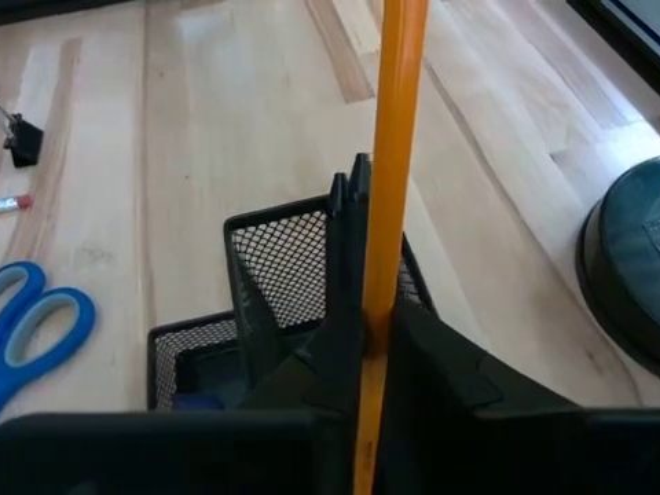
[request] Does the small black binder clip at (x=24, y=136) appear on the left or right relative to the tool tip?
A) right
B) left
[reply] B)
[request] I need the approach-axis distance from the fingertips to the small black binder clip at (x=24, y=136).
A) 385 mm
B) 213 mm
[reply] B)
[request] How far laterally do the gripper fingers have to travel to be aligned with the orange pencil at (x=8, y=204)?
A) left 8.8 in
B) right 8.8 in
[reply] A)
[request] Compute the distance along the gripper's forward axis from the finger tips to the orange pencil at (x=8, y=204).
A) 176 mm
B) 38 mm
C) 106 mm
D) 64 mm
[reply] A)
